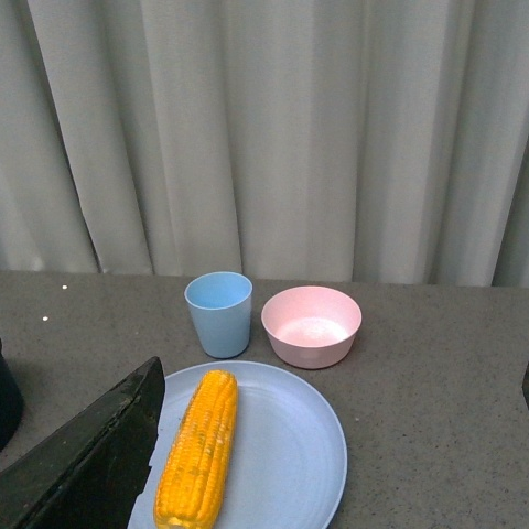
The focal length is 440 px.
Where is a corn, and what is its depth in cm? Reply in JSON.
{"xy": [200, 446], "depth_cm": 36.1}
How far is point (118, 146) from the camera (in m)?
0.587
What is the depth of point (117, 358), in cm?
53.2
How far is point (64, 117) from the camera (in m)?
0.543
